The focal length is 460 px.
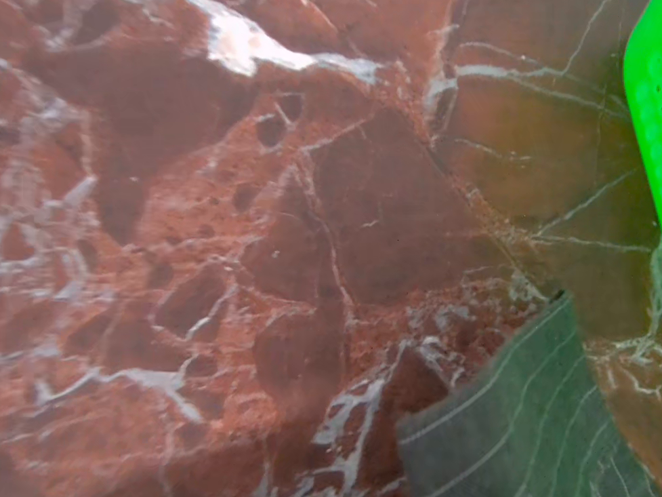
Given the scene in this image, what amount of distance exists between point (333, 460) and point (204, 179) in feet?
0.34

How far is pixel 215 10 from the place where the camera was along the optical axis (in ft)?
0.61

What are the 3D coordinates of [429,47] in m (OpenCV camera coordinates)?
(0.041, -0.076, 0.182)

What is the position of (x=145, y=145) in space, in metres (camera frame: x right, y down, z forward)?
(-0.064, -0.034, 0.179)

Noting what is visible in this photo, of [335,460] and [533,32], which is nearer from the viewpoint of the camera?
[335,460]

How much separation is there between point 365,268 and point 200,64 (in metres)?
0.09

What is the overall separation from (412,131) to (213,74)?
0.251 feet

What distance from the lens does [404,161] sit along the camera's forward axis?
175mm

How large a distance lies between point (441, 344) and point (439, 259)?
29mm

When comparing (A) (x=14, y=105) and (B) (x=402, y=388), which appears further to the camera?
(A) (x=14, y=105)

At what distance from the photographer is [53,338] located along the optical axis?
168 mm

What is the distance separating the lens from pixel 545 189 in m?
0.17

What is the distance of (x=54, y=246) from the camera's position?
17.3cm

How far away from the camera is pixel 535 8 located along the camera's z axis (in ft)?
0.60

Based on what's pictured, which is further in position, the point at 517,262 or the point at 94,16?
the point at 94,16

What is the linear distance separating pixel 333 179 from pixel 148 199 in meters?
0.07

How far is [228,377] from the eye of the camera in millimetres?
163

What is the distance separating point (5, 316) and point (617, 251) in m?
0.22

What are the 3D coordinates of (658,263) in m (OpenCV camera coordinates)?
(0.132, 0.006, 0.164)

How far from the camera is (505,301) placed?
164mm

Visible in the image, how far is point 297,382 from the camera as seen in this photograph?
16.2 cm
